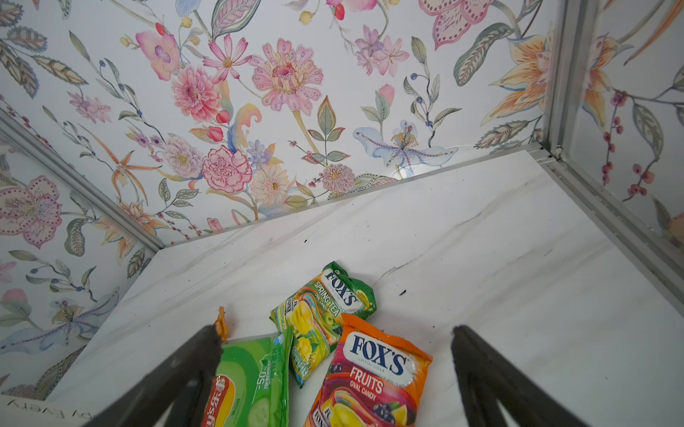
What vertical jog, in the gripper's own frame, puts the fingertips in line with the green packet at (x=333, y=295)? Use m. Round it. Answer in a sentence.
The TCP, moving up or down in the gripper's frame to center on the green packet at (x=333, y=295), needs to go 0.21 m down.
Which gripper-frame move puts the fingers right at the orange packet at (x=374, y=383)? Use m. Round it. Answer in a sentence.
The move is 0.04 m to the right, 0.20 m down and 0.09 m forward.
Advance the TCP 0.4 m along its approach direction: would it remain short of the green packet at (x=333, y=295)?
No
